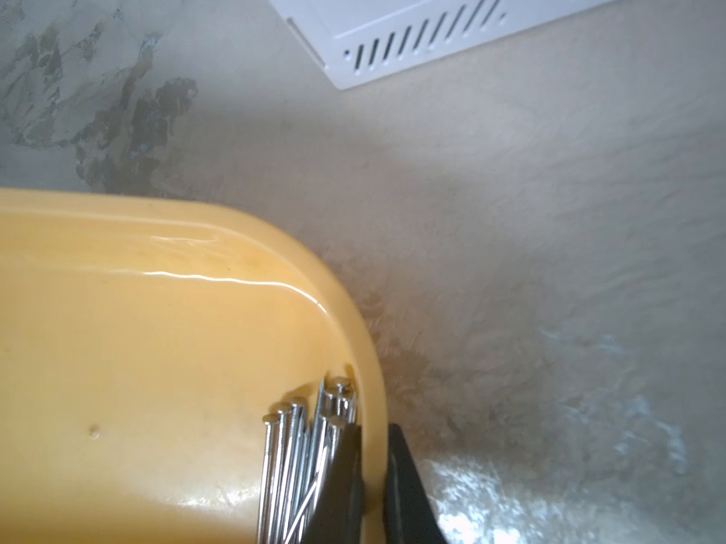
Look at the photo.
- From where this photo was taken, how far away is point (387, 382)?
A) 2.3 inches
B) 1.1 inches
C) 4.9 inches
- C) 4.9 inches
- Please estimate how far point (262, 473) lies from point (144, 455).
A) 2.1 inches
B) 0.8 inches
C) 1.3 inches
D) 0.5 inches
- A) 2.1 inches
- How far is point (36, 368) from where the picture was taken?
A) 3.0 inches
B) 5.7 inches
- B) 5.7 inches
